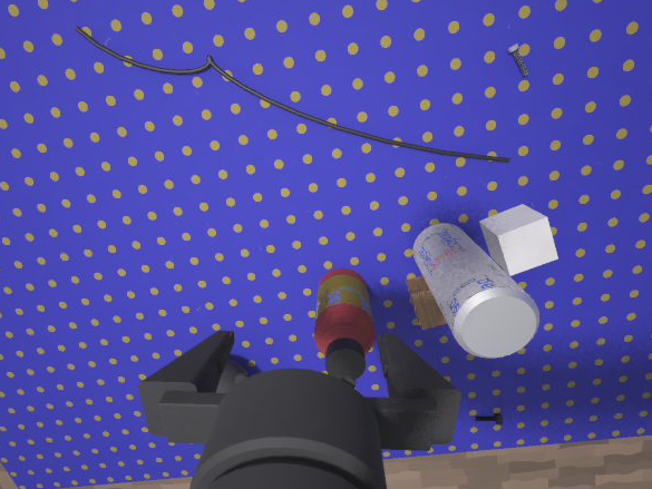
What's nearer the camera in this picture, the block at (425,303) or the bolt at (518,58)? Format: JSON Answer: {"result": "bolt"}
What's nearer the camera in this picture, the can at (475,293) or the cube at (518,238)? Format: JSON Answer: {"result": "can"}
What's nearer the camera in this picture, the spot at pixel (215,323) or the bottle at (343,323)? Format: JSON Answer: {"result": "bottle at (343,323)"}
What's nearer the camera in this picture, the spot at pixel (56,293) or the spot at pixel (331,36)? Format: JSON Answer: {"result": "spot at pixel (331,36)"}
